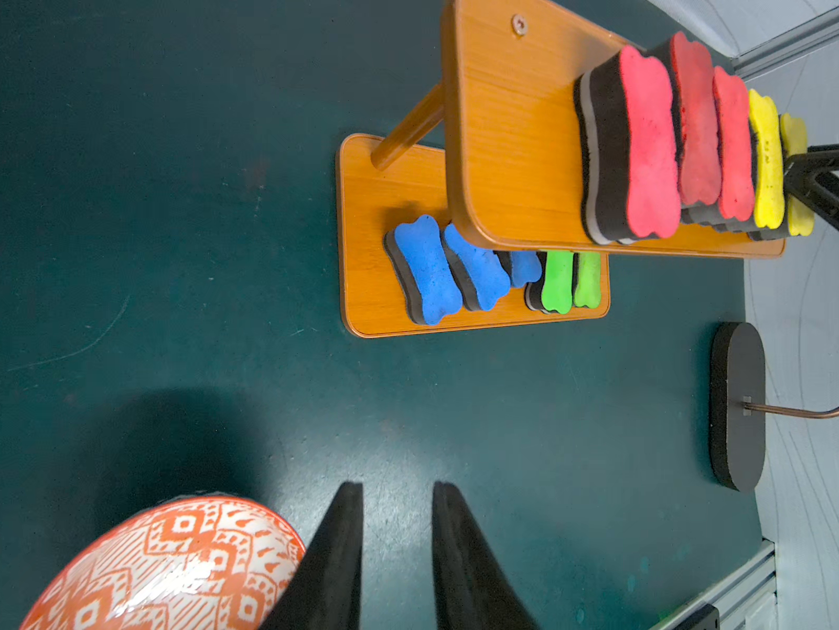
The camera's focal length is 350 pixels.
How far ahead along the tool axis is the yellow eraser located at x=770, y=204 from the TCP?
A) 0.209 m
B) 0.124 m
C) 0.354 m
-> B
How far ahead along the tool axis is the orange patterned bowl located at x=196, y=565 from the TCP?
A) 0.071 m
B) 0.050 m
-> B
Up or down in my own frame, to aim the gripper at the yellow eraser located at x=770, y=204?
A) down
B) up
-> B
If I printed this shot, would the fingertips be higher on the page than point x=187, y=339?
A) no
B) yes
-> A
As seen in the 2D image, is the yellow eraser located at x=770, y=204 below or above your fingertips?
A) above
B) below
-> A
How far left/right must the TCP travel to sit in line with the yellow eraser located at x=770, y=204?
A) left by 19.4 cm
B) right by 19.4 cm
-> B
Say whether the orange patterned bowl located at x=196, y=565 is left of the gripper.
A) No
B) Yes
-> B
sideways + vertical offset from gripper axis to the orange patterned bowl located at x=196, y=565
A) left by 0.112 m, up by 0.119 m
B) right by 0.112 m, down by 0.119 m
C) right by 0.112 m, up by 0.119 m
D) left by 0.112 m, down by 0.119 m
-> D
